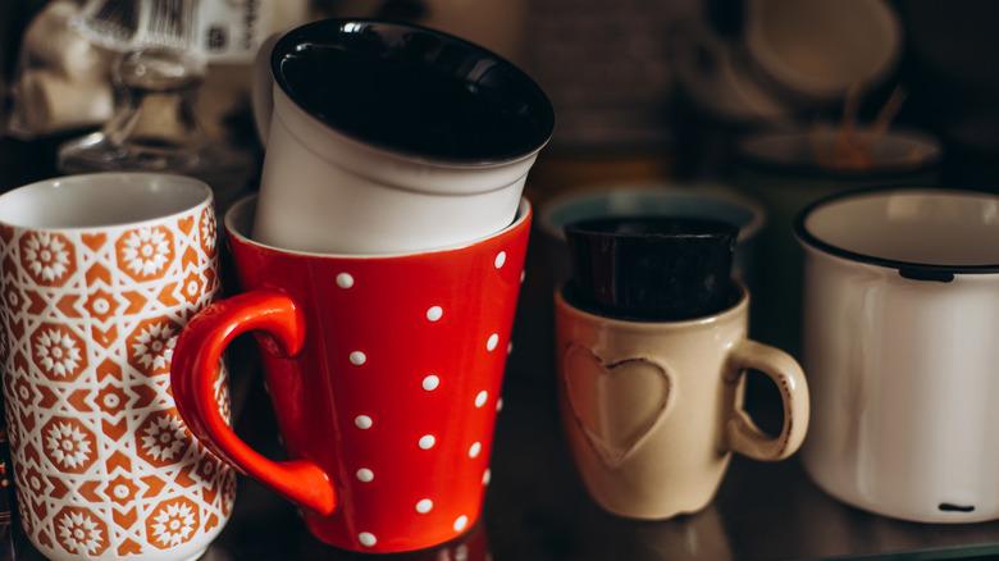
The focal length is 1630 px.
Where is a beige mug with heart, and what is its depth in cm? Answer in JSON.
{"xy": [667, 405], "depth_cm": 57.1}
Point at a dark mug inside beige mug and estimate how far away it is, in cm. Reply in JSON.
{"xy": [652, 267], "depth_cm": 55.6}
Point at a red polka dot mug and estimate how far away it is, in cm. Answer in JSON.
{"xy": [366, 381], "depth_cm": 53.8}
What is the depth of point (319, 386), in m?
0.544
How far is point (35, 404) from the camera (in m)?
0.534
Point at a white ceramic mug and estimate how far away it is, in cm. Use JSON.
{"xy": [374, 168], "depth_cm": 50.4}
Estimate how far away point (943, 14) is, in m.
0.726
